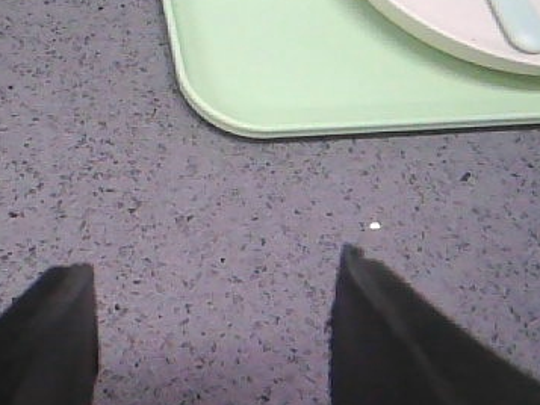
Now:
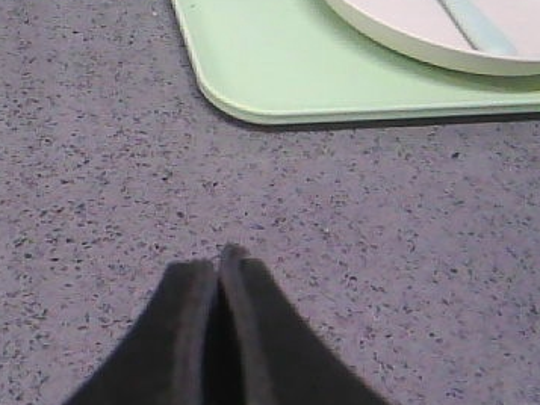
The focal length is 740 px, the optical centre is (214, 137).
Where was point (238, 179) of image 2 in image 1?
[216, 210]
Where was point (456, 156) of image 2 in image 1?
[466, 178]
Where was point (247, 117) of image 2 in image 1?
[230, 128]
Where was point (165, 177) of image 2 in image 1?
[132, 208]
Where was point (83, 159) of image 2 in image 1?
[37, 181]
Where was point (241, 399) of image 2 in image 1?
on the gripper
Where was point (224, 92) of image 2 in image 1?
[207, 87]
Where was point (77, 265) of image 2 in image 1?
hidden
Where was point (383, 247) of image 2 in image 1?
hidden
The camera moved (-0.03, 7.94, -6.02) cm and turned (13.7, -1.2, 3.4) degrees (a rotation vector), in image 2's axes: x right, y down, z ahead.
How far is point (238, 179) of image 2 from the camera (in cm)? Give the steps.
Same point in image 1: (216, 210)
Lens distortion: small
With the camera's turn undone = (216, 210) rotated by (-13.7, 1.2, -3.4) degrees = (242, 396)
Parallax in y = 396 − 179 = 217 px
Pixels from centre = 396 − 137 = 259 px
Depth = (focal length × move down − pixels from centre × move ahead) / parallax = (740 × 7.94 − 259 × (-6.02)) / 217 = (5875.6 − (-1559.18)) / 217 = 7434.78 / 217 = 34.3 cm
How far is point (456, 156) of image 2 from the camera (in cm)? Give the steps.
Same point in image 1: (466, 178)
Lens distortion: small
With the camera's turn undone = (466, 178) rotated by (-13.7, 1.2, -3.4) degrees = (502, 346)
Parallax in y = 346 − 156 = 190 px
Pixels from centre = 346 − 137 = 209 px
Depth = (focal length × move down − pixels from centre × move ahead) / parallax = (740 × 7.94 − 209 × (-6.02)) / 190 = (5875.6 − (-1258.18)) / 190 = 7133.78 / 190 = 37.5 cm
